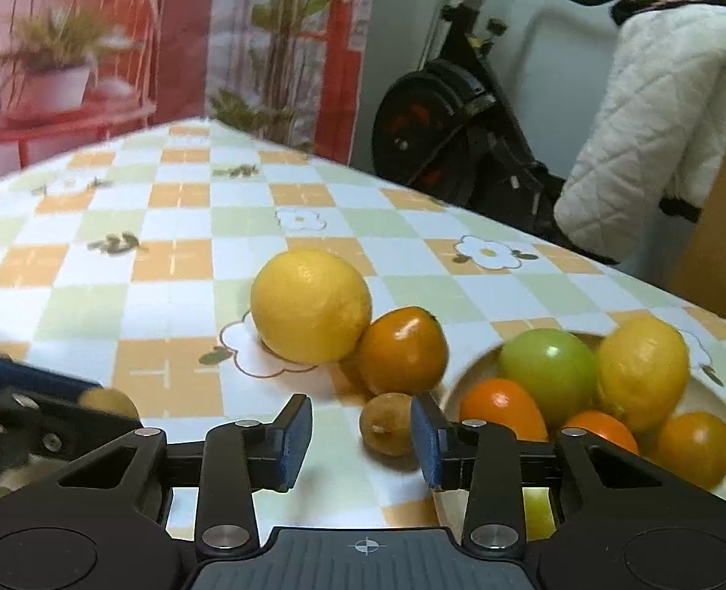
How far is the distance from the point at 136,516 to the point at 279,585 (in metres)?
0.027

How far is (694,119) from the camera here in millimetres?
518

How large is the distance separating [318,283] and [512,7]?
4.594 feet

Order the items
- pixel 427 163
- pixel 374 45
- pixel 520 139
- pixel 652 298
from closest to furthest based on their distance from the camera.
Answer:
pixel 652 298 → pixel 520 139 → pixel 427 163 → pixel 374 45

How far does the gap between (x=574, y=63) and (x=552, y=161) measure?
0.991ft

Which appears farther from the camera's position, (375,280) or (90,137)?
(90,137)

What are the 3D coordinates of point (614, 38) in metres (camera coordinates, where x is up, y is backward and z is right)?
(0.688, -0.945, 0.670)

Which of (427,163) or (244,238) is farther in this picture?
(427,163)

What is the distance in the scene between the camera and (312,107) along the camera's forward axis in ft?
3.378

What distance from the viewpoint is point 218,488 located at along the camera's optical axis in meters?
0.071

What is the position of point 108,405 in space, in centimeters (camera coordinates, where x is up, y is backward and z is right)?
(-3.9, -14.1, -9.0)

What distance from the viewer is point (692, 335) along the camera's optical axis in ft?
1.011

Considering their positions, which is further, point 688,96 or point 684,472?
point 688,96

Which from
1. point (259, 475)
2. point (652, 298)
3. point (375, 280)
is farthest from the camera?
point (652, 298)

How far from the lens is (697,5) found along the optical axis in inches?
19.49

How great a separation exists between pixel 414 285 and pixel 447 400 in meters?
0.131

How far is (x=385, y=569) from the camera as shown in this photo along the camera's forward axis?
0.050 m

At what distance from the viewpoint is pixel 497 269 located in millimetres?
344

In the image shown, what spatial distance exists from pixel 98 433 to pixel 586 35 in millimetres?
1366

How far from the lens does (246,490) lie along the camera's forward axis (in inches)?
2.82

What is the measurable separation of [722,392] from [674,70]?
0.526 m

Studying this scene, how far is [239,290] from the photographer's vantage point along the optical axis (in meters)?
0.274

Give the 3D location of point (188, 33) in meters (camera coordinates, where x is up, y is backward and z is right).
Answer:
(0.539, -0.785, -0.360)
